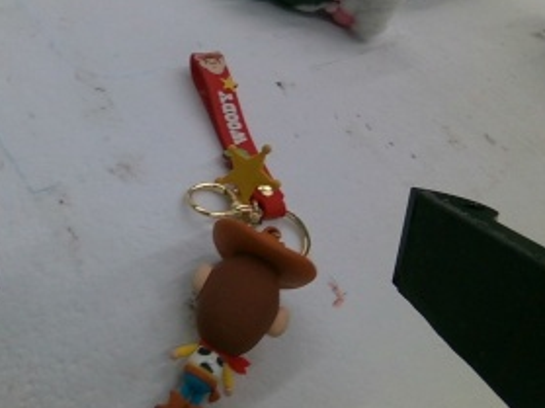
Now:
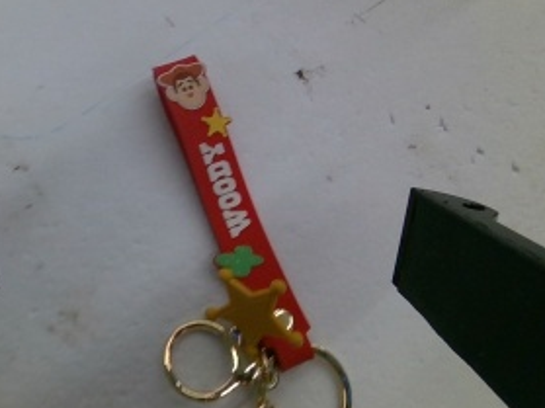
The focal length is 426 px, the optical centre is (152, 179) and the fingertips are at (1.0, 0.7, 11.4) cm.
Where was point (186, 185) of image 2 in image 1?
[205, 118]
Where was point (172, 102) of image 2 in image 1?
[203, 68]
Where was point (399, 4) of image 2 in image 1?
[340, 67]
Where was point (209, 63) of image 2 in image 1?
[227, 57]
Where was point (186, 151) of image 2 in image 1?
[209, 96]
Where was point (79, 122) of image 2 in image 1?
[139, 76]
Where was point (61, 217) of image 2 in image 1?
[123, 118]
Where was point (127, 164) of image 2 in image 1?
[168, 102]
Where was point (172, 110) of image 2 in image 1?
[202, 72]
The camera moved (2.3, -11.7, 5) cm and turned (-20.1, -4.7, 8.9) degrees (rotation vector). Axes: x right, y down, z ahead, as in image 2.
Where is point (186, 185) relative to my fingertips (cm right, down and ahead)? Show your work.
Match in image 1: (205, 118)
Lens distortion: small
Corrected for the turn = (205, 118) rotated by (20.1, 4.7, -8.9) degrees = (226, -64)
Disparity in y = -64 - 185 = -249 px
Pixels from centre = -64 - 179 = -243 px
Depth = (focal length · move down - pixels from centre · move ahead) / disparity = (426 · (-11.7) - (-243) · 5) / (-249) = (-4984.2 - (-1215)) / (-249) = -3769.2 / (-249) = 15.1 cm
Right of the camera = (x - centre x) · depth / focal length = (186 - 152) · 15.1 / 426 = 1.2 cm
Down from the camera = (y - centre y) · depth / focal length = (185 - 179) · 15.1 / 426 = 0.2 cm
From the fingertips = (right, down, depth) - fingertips = (1.2, 0.2, 15.1) - (1.0, 0.7, 11.4) = (0.2, -0.5, 3.7) cm
Would the fingertips close on that exact spot? no
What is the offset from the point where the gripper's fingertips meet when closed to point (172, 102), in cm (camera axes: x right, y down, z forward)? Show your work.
Match in image 1: (203, 68)
Lens distortion: small
Corrected for the turn = (203, 68) rotated by (20.1, 4.7, -8.9) degrees = (217, -130)
Disparity in y = -130 - 102 = -232 px
Pixels from centre = -130 - 179 = -309 px
Depth = (focal length · move down - pixels from centre · move ahead) / disparity = (426 · (-11.7) - (-309) · 5) / (-232) = (-4984.2 - (-1545)) / (-232) = -3439.2 / (-232) = 14.8 cm
Right of the camera = (x - centre x) · depth / focal length = (172 - 152) · 14.8 / 426 = 0.7 cm
Down from the camera = (y - centre y) · depth / focal length = (102 - 179) · 14.8 / 426 = -2.7 cm
From the fingertips = (right, down, depth) - fingertips = (0.7, -2.7, 14.8) - (1.0, 0.7, 11.4) = (-0.3, -3.4, 3.4) cm
Would the fingertips close on that exact spot? no
